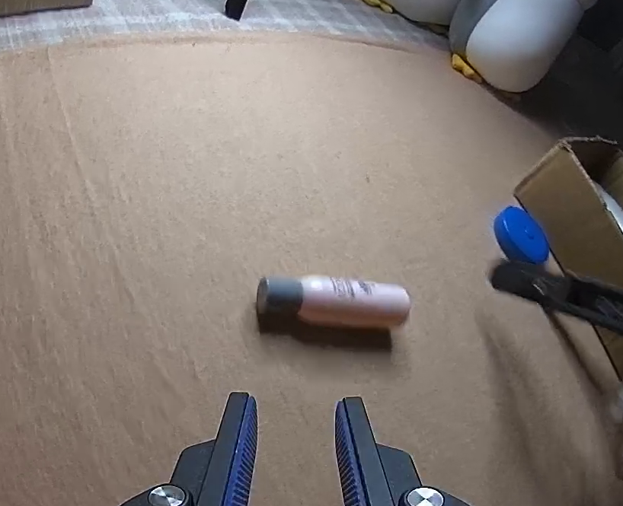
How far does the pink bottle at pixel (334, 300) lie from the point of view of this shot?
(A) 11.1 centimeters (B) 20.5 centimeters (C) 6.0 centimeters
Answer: (B) 20.5 centimeters
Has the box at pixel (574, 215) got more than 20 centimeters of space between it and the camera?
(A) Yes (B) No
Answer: (A) Yes
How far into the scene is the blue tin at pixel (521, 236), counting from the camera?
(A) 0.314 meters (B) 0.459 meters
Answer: (A) 0.314 meters
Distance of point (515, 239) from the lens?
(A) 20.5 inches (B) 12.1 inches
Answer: (B) 12.1 inches
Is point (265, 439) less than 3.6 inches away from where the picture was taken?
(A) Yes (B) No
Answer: (B) No
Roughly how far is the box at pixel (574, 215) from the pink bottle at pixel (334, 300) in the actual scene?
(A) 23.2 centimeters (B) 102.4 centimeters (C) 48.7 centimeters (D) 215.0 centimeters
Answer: (A) 23.2 centimeters
